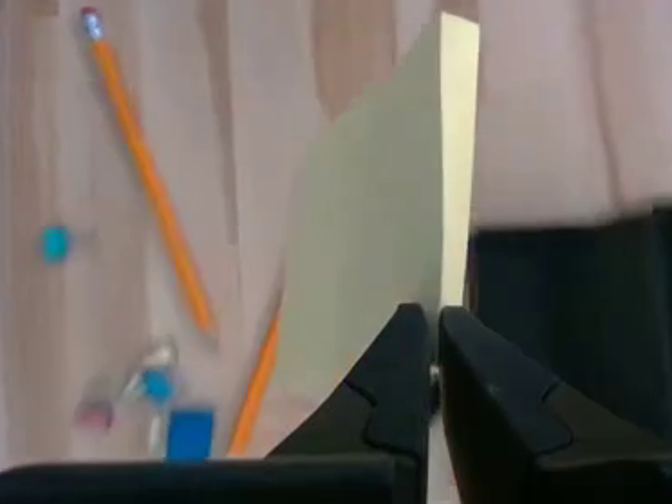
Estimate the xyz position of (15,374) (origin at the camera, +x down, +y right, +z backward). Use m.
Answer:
(0.061, -0.159, -0.309)

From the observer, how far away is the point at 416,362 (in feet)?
0.26

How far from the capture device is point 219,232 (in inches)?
11.90

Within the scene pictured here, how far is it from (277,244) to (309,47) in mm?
103

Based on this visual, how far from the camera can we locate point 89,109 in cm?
31.5

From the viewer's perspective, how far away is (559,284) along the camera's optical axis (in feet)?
0.92

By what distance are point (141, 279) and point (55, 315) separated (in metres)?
0.05

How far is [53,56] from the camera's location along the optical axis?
0.32 m

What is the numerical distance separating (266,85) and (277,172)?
0.151 ft

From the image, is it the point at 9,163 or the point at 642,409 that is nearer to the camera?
the point at 642,409

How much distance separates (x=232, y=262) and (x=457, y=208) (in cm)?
20.5

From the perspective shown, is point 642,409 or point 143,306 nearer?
point 642,409

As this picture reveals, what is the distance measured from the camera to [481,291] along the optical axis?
285 millimetres

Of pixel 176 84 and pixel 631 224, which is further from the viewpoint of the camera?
pixel 176 84

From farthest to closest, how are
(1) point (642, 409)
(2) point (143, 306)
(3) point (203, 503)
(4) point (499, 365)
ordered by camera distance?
(2) point (143, 306), (1) point (642, 409), (4) point (499, 365), (3) point (203, 503)

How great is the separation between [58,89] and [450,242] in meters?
0.28

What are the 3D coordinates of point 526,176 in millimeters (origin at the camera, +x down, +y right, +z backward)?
(-38, 96, -286)

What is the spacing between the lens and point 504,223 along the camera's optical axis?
28.6cm

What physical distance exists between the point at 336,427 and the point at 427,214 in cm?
6.1

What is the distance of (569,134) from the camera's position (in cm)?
28.4

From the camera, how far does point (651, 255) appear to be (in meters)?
0.27

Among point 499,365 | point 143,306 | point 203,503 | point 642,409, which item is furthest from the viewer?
point 143,306

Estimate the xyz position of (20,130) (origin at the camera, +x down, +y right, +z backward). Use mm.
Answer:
(-63, -163, -318)
